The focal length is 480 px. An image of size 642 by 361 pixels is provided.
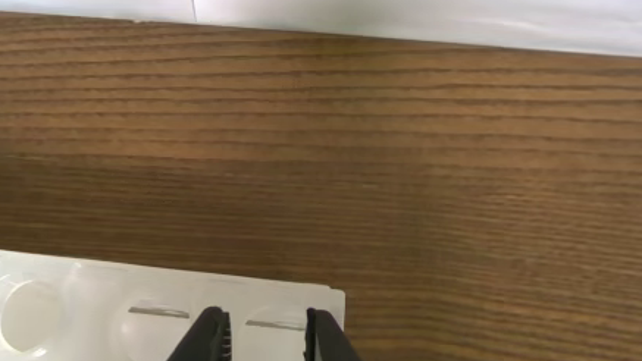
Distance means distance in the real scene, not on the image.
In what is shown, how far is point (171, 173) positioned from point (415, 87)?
13.3cm

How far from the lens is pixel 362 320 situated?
0.21 metres

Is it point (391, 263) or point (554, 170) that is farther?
point (554, 170)

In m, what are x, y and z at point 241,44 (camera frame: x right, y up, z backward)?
(-0.044, 0.074, -0.259)

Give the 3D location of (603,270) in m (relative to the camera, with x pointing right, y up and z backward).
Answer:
(0.127, -0.041, -0.230)

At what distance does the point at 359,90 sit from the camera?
25.5 cm

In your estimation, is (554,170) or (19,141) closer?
(19,141)

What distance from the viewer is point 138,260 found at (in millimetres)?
208

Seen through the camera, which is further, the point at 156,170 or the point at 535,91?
the point at 535,91

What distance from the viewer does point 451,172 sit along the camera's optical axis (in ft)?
0.79

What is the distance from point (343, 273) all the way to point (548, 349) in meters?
0.09

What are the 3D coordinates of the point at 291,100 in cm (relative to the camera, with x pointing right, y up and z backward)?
(-1.6, 4.1, -24.9)

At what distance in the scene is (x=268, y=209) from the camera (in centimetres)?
22.5

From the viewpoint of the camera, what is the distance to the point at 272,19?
26.0cm

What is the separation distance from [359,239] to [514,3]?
0.14 m

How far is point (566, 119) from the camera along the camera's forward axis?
0.26 m

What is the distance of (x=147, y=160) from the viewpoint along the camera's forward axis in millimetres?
228

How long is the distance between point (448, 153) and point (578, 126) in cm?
7.0

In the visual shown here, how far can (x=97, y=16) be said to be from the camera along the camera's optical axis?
0.844ft

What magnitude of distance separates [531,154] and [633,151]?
5.2 centimetres

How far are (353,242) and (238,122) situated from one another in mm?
83
